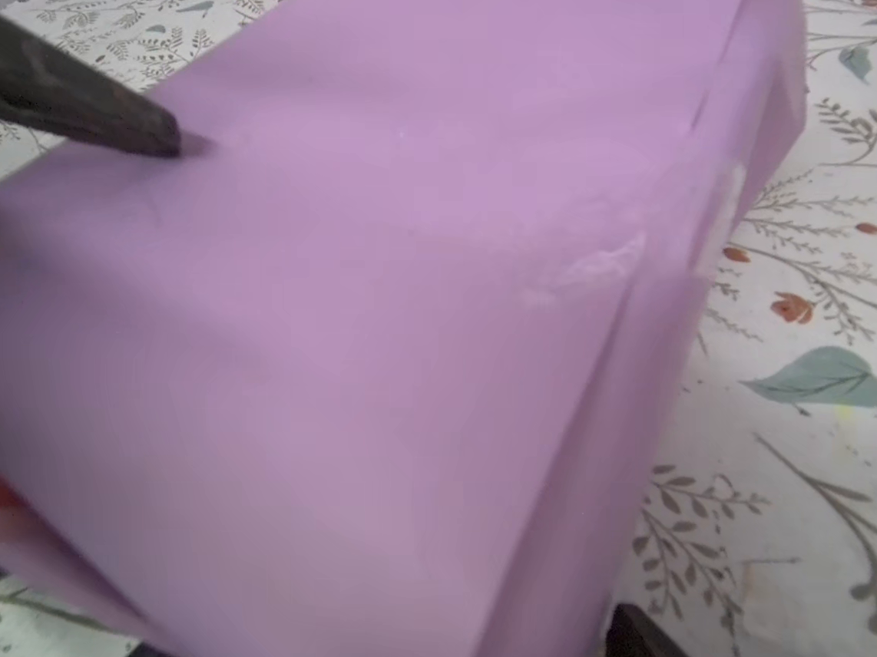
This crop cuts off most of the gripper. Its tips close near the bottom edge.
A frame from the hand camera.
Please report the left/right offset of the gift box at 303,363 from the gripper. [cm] left 1.3
